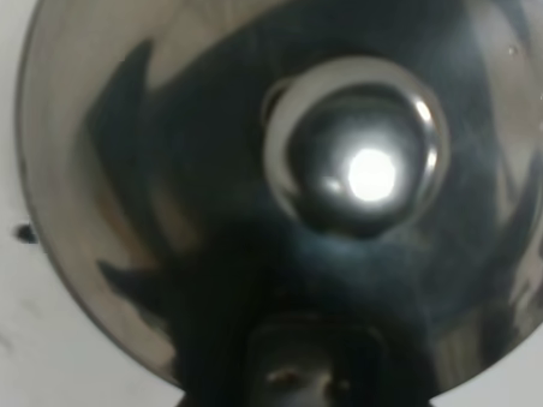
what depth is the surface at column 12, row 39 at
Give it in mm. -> 274
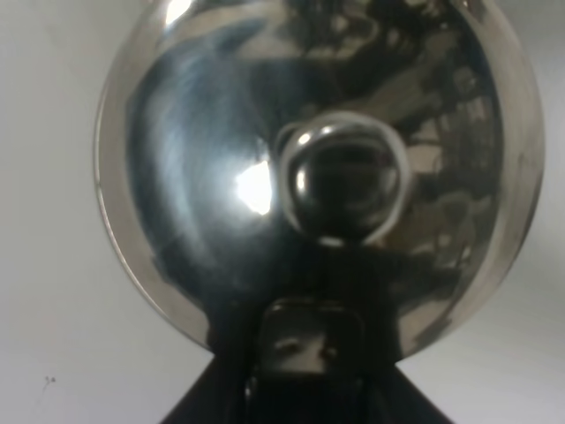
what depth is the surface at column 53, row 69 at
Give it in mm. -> 279
